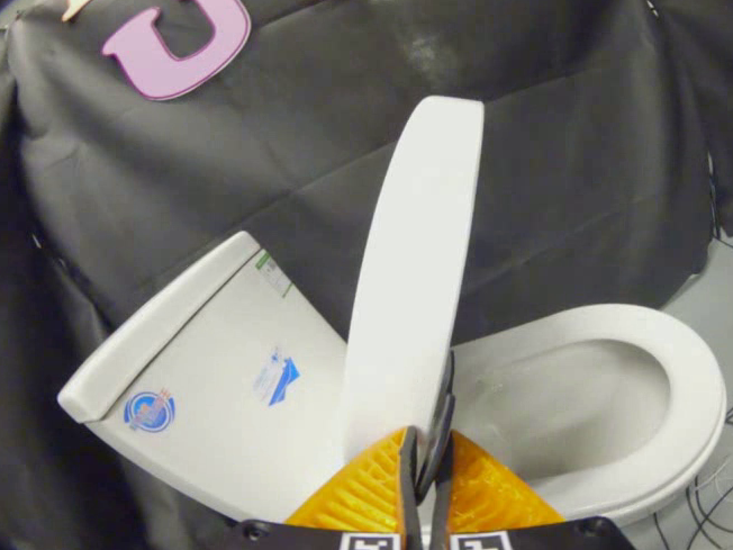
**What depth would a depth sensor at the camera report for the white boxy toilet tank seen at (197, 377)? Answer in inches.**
About 13.0 inches from the camera.

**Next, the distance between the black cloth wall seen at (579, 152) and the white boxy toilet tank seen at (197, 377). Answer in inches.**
Around 30.9 inches, point to point.

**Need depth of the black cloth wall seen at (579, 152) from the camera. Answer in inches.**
The camera is 24.7 inches from the black cloth wall seen at (579, 152).

